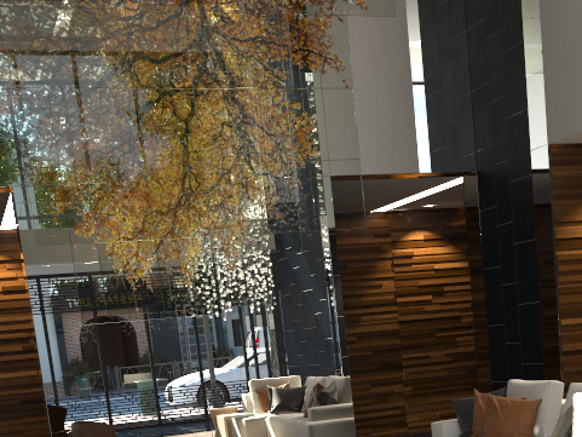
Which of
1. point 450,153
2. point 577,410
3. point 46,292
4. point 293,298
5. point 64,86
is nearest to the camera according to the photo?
point 577,410

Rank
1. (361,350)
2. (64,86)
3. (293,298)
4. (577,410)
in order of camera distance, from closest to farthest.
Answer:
(577,410)
(64,86)
(293,298)
(361,350)

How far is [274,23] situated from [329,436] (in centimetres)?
359

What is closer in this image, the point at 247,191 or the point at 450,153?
the point at 247,191

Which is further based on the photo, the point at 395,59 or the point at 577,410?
the point at 395,59

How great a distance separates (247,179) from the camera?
9.09 meters

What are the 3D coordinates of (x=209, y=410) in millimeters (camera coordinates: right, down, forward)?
(-768, 1715, 9663)

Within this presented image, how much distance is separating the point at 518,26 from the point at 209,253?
11.3ft

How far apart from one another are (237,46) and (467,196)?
2.99 meters

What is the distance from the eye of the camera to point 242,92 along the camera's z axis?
9.18 meters

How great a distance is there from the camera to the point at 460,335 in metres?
13.7

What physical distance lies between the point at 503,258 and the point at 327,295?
1.74m

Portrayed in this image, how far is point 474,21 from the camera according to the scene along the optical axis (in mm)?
10726

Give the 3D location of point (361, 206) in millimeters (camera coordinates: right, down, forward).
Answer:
(600, -99, 9355)

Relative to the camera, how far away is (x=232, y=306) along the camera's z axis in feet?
32.3

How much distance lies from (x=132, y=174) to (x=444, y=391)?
619 centimetres

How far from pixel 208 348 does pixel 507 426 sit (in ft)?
10.2

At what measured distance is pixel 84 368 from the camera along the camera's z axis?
9395 mm

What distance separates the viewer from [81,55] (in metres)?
8.84

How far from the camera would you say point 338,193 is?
931 centimetres

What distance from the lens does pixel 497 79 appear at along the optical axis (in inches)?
406

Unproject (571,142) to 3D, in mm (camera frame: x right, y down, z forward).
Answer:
(2432, -660, 9459)

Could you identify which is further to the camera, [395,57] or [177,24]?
[395,57]
